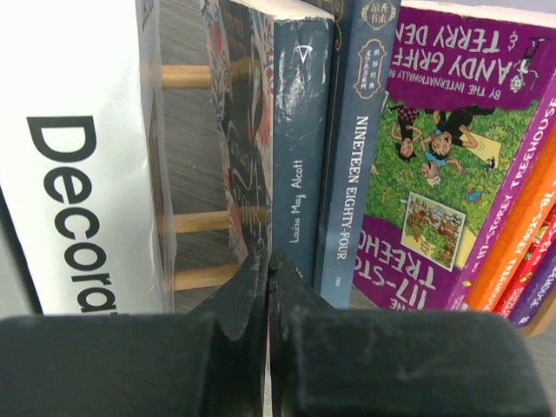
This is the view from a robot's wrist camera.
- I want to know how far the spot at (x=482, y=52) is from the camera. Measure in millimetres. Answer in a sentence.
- That's 177 millimetres.
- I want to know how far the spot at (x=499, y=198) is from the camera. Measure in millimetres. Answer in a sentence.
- That's 190 millimetres.
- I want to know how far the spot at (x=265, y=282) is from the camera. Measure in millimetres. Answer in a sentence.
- That's 105 millimetres.
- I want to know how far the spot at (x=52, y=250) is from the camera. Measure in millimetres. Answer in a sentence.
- That's 108 millimetres.
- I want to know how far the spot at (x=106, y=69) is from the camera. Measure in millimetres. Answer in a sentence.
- That's 88 millimetres.
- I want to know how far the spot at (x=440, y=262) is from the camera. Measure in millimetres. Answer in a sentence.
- That's 227 millimetres.
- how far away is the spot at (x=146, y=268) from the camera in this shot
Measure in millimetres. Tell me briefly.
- Around 123 millimetres.
